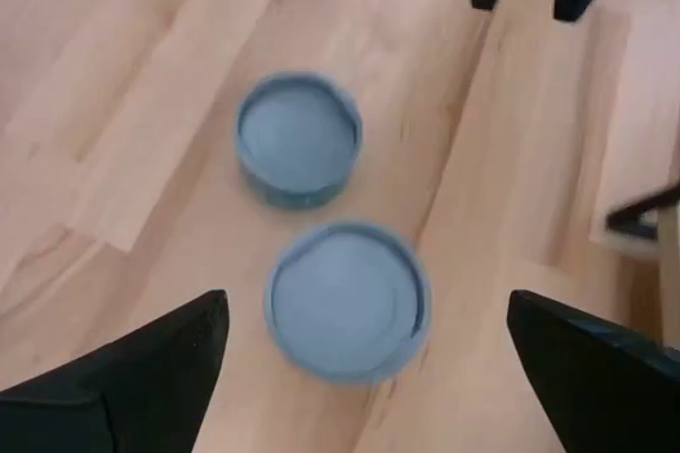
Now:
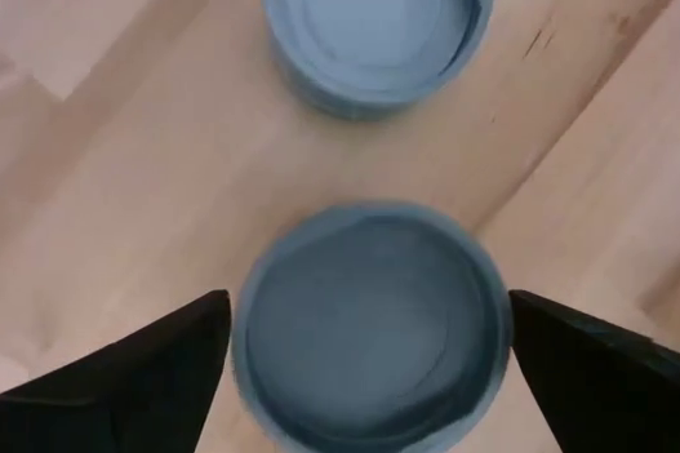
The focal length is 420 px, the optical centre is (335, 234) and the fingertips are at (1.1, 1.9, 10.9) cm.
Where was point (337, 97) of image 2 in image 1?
[295, 194]
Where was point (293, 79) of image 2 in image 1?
[266, 194]
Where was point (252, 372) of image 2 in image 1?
[285, 344]
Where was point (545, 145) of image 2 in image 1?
[433, 188]
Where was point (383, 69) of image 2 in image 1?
[316, 171]
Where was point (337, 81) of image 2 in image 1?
[293, 185]
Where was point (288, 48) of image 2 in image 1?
[258, 172]
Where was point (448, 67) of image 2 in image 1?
[350, 158]
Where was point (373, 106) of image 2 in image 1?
[316, 191]
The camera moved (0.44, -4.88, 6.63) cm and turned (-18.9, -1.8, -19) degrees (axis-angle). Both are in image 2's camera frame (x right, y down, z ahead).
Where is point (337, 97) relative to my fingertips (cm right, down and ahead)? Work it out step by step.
Same point in image 1: (295, 194)
Lens distortion: small
Corrected for the turn = (295, 194) rotated by (18.9, 1.8, 19) degrees = (346, 37)
Disparity in y = 37 - 97 = -60 px
Pixels from centre = 37 - 234 = -197 px
Depth = (focal length × move down - pixels from centre × move ahead) / disparity = (420 × (-4.88) - (-197) × 6.63) / (-60) = (-2049.6 - (-1306.11)) / (-60) = -743.49 / (-60) = 12.4 cm
Right of the camera = (x - centre x) × depth / focal length = (337 - 335) × 12.4 / 420 = 0.1 cm
Down from the camera = (y - centre y) × depth / focal length = (97 - 234) × 12.4 / 420 = -4.0 cm
Offset = (right, down, depth) - fingertips = (0.1, -4.0, 12.4) - (1.1, 1.9, 10.9) = (-1.0, -5.9, 1.5) cm
Between the fingers? no
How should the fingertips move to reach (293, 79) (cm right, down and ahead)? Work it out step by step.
Same point in image 1: (266, 194)
Lens distortion: small
Corrected for the turn = (266, 194) rotated by (18.9, 1.8, 19) degrees = (316, 26)
Disparity in y = 26 - 79 = -53 px
Pixels from centre = 26 - 234 = -208 px
Depth = (focal length × move down - pixels from centre × move ahead) / disparity = (420 × (-4.88) - (-208) × 6.63) / (-53) = (-2049.6 - (-1379.04)) / (-53) = -670.56 / (-53) = 12.7 cm
Right of the camera = (x - centre x) × depth / focal length = (293 - 335) × 12.7 / 420 = -1.3 cm
Down from the camera = (y - centre y) × depth / focal length = (79 - 234) × 12.7 / 420 = -4.7 cm
Offset = (right, down, depth) - fingertips = (-1.3, -4.7, 12.7) - (1.1, 1.9, 10.9) = (-2.4, -6.6, 1.8) cm
Between the fingers? no
